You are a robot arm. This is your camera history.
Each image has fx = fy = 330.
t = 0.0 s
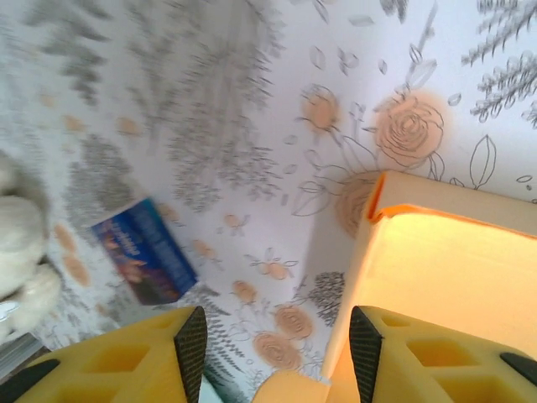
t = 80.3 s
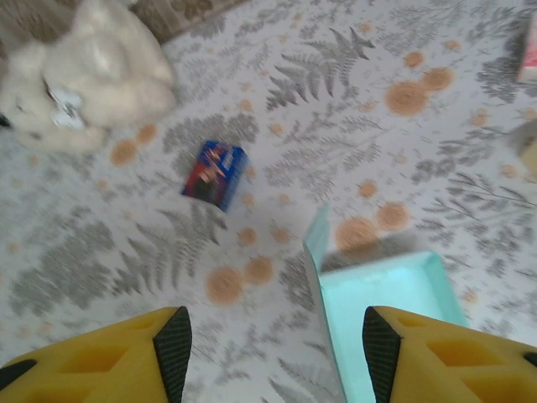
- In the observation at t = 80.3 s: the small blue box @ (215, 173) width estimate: 5.4cm.
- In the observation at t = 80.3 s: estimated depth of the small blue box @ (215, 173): 36.3cm.
